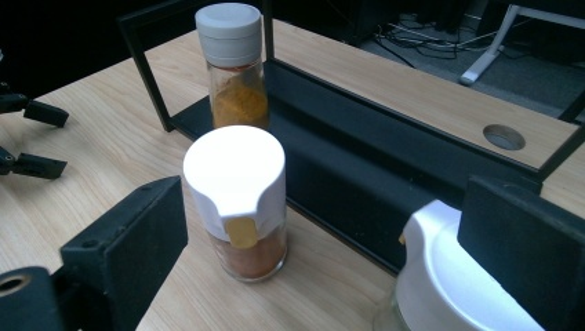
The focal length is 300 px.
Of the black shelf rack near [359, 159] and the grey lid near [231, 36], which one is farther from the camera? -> The black shelf rack is further.
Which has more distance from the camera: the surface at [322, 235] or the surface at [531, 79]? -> The farther one is the surface at [531, 79].
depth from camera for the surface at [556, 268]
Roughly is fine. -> It's 6 cm away.
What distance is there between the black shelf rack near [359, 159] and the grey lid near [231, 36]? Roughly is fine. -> ~18 cm
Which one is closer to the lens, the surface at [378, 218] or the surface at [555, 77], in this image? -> The surface at [378, 218] is closer to the camera.
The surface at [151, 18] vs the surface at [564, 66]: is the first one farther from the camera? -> No
